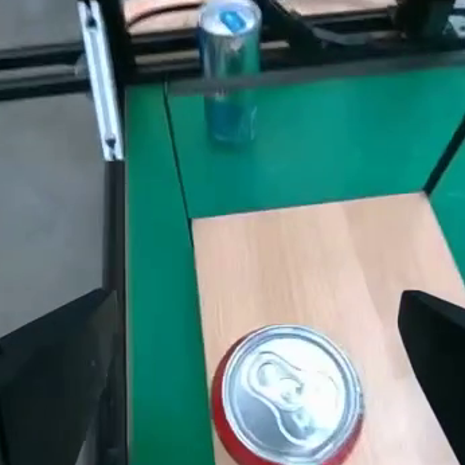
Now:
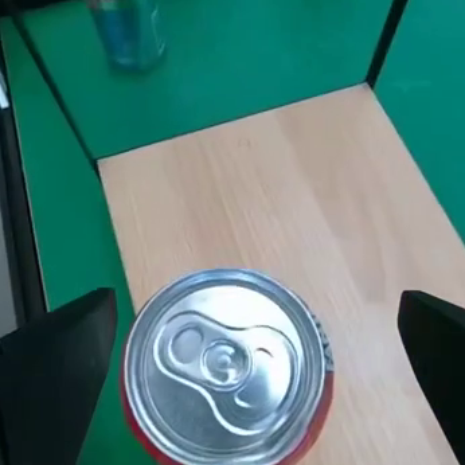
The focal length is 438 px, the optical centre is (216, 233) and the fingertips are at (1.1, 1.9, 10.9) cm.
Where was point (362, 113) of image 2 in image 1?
[416, 217]
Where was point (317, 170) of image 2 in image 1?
[371, 258]
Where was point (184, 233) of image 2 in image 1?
[254, 290]
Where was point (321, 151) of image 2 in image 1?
[377, 243]
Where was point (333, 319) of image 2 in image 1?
[367, 382]
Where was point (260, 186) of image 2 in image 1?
[320, 262]
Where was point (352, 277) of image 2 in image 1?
[387, 353]
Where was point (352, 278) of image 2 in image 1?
[386, 354]
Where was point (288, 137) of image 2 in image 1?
[351, 227]
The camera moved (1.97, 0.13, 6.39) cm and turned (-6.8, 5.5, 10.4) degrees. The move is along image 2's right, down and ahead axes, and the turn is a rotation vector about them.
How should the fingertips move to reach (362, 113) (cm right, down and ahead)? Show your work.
Same point in image 1: (416, 217)
Lens distortion: small
Without the rotation = (416, 217) rotated by (6.8, -5.5, -10.4) degrees = (359, 135)
Disparity in y = 135 - 113 = 22 px
Pixels from centre = 135 - 233 = -98 px
Depth = (focal length · move down - pixels from centre · move ahead) / disparity = (438 · 0.13 - (-98) · 6.39) / 22 = (56.94 - (-626.22)) / 22 = 683.16 / 22 = 31.1 cm
Right of the camera = (x - centre x) · depth / focal length = (362 - 216) · 31.1 / 438 = 10.4 cm
Down from the camera = (y - centre y) · depth / focal length = (113 - 233) · 31.1 / 438 = -8.5 cm
Offset = (right, down, depth) - fingertips = (10.4, -8.5, 31.1) - (1.1, 1.9, 10.9) = (9.3, -10.4, 20.2) cm
Would the fingertips close on that exact spot? no
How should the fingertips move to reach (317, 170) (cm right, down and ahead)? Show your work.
Same point in image 1: (371, 258)
Lens distortion: small, but the shift is too small to rely on once the turn is undone
Depth ≈ 28.9 cm
Right of the camera = (x - centre x) · depth / focal length = (317 - 216) · 28.9 / 438 = 6.7 cm
Down from the camera = (y - centre y) · depth / focal length = (170 - 233) · 28.9 / 438 = -4.2 cm
Offset = (right, down, depth) - fingertips = (6.7, -4.2, 28.9) - (1.1, 1.9, 10.9) = (5.6, -6.1, 18.0) cm
Would the fingertips close on that exact spot? no
